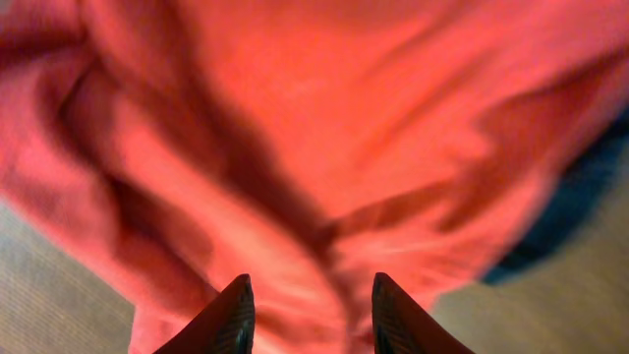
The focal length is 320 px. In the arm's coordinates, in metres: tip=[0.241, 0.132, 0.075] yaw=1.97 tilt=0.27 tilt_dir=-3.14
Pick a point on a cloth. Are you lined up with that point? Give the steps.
Cloth: at (309, 144)
Spot straight below the gripper: (297, 207)
Offset right in the picture ≈ 0.006 m
Offset up in the picture ≈ 0.034 m
Picture right, in the arm's axes = (cos(yaw), sin(yaw)) = (cos(1.97), sin(1.97)) = (-0.389, 0.921)
Picture up, in the arm's axes = (-sin(yaw), cos(yaw)) = (-0.921, -0.389)
Move = offset right * picture right + offset up * picture up = 0.006 * (-0.389, 0.921) + 0.034 * (-0.921, -0.389) = (-0.034, -0.008) m
Target = tip + move = (0.241, 0.132) + (-0.034, -0.008) = (0.207, 0.124) m
Distance to move = sqrt((-0.034)^2 + (-0.008)^2) = 0.035 m
Lined up (within 0.02 m)? 0.035 >= 0.02, so no
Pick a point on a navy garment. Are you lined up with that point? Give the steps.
Navy garment: at (588, 177)
Spot straight below the gripper: (297, 207)
Offset right in the picture ≈ 0.170 m
Offset up in the picture ≈ 0.016 m
Picture right, in the arm's axes = (cos(yaw), sin(yaw)) = (cos(1.97), sin(1.97)) = (-0.389, 0.921)
Picture up, in the arm's axes = (-sin(yaw), cos(yaw)) = (-0.921, -0.389)
Move = offset right * picture right + offset up * picture up = 0.170 * (-0.389, 0.921) + 0.016 * (-0.921, -0.389) = (-0.081, 0.150) m
Target = tip + move = (0.241, 0.132) + (-0.081, 0.150) = (0.160, 0.282) m
Distance to move = sqrt((-0.081)^2 + 0.150^2) = 0.170 m
Lined up (within 0.02 m)? 0.170 >= 0.02, so no
